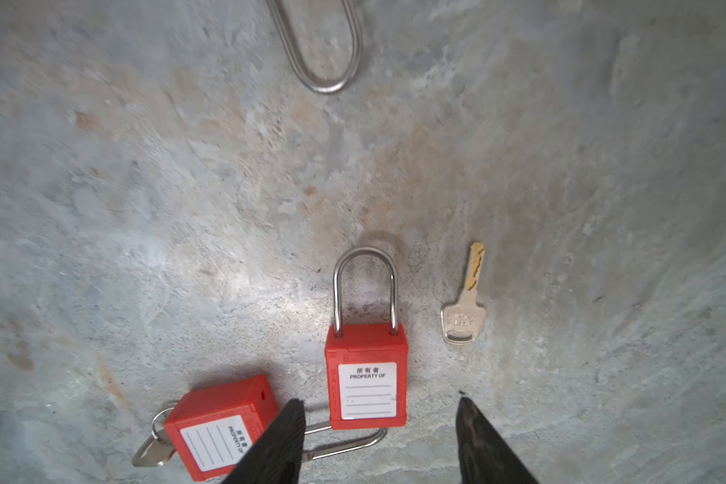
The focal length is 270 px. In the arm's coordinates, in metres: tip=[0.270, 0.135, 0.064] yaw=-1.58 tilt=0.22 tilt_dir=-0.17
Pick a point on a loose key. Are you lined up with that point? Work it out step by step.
Loose key: pixel (462, 309)
Where the gripper would land: (367, 358)
Gap right in the image ≈ 0.051 m
Gap up in the image ≈ 0.012 m
Image right, in the arm's axes = (cos(yaw), sin(yaw)) = (cos(-1.58), sin(-1.58)) = (-0.009, -1.000)
Image up, in the arm's axes = (-sin(yaw), cos(yaw)) = (1.000, -0.009)
Move = gap right × image right + gap up × image up = 0.051 × (-0.009, -1.000) + 0.012 × (1.000, -0.009) = (0.012, -0.051) m
New position = tip + move = (0.270, 0.135) + (0.012, -0.051) = (0.282, 0.084) m
Length of the move = √(0.012² + (-0.051)²) = 0.052 m
Lined up (within 0.02 m)? 0.052 ≥ 0.02, so no
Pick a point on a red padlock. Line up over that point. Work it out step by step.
Red padlock: pixel (218, 428)
Where the gripper would land: (367, 358)
Gap right in the image ≈ -0.074 m
Gap up in the image ≈ -0.035 m
Image right, in the arm's axes = (cos(yaw), sin(yaw)) = (cos(-1.58), sin(-1.58)) = (-0.009, -1.000)
Image up, in the arm's axes = (-sin(yaw), cos(yaw)) = (1.000, -0.009)
Move = gap right × image right + gap up × image up = -0.074 × (-0.009, -1.000) + (-0.035) × (1.000, -0.009) = (-0.034, 0.074) m
New position = tip + move = (0.270, 0.135) + (-0.034, 0.074) = (0.236, 0.209) m
Length of the move = √((-0.034)² + 0.074²) = 0.081 m
Lined up before moving (within 0.02 m)? 0.081 ≥ 0.02, so no
